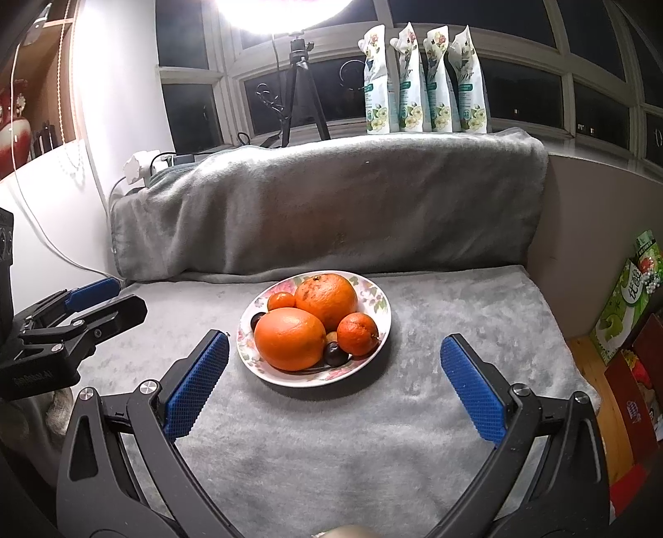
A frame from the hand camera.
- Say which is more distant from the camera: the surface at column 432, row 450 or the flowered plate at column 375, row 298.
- The flowered plate at column 375, row 298
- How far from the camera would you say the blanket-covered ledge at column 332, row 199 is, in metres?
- Roughly 0.34 metres
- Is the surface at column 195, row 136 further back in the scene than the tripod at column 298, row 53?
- Yep
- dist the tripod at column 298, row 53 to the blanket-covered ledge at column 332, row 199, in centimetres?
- Roughly 27 centimetres
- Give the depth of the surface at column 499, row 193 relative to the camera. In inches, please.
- Roughly 11 inches
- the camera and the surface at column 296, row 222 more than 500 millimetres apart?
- Nope
